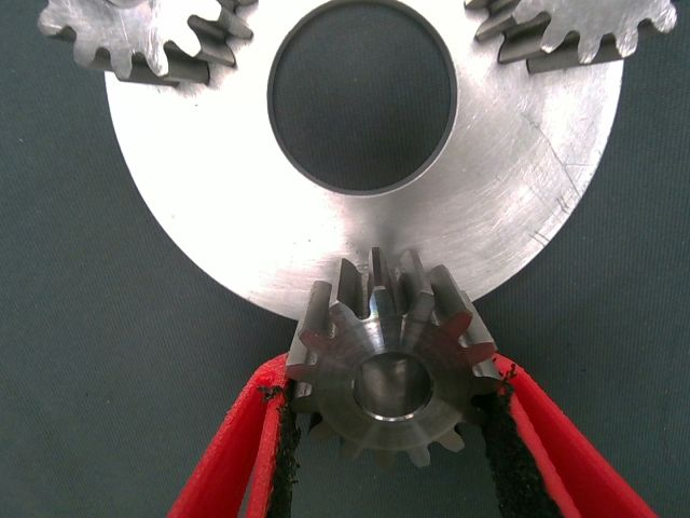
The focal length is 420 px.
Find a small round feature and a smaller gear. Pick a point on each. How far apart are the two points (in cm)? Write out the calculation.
Small round feature: at (391, 387), depth ≈ 8.1 cm
Smaller gear: at (391, 351), depth ≈ 7.7 cm
Gap across the image ≈ 0.8 cm
Depth gap = 8.1 − 7.7 = 0.4 cm
Distance = √(gap across the image² + depth gap²) = √(0.8² + 0.4²) = 0.9 cm
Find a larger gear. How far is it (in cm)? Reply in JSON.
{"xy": [164, 42], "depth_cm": 8.0}
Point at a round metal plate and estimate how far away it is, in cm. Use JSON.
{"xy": [266, 231], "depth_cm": 12.1}
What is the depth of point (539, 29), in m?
0.082
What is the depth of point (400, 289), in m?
0.089
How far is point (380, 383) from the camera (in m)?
0.081
